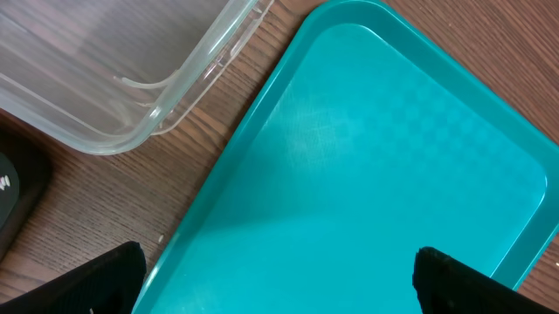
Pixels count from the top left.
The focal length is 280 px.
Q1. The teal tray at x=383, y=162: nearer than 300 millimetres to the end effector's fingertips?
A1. Yes

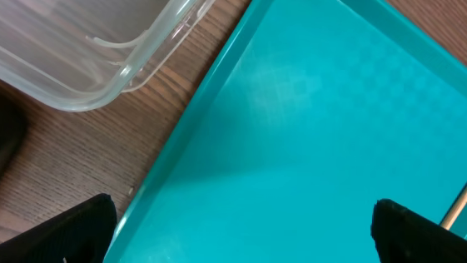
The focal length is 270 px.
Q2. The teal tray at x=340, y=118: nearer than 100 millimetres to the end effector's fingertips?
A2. No

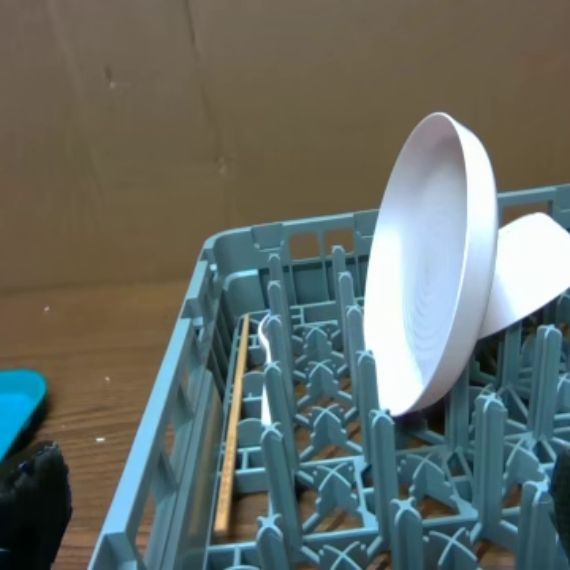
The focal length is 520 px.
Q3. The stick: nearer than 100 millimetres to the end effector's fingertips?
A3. No

